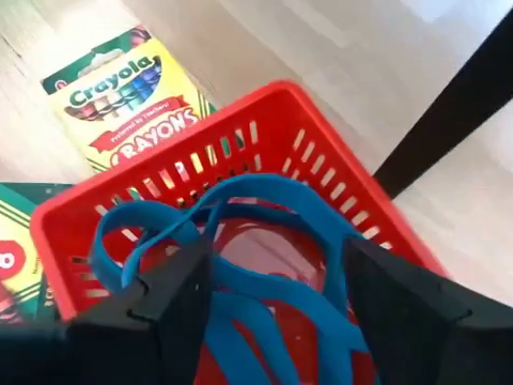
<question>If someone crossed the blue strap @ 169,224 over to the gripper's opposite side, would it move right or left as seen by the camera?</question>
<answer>Right.</answer>
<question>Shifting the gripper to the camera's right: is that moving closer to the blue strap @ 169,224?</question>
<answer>No.</answer>
